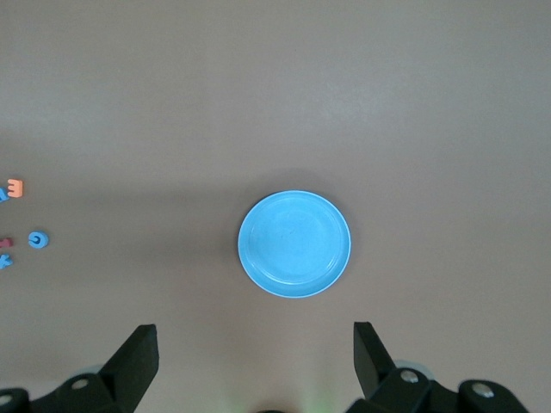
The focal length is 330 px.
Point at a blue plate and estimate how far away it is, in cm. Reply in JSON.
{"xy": [294, 244], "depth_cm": 60.0}
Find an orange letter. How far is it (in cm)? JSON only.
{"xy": [14, 184], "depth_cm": 59.1}
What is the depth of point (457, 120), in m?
0.551
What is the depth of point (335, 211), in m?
0.570
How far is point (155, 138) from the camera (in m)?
0.575
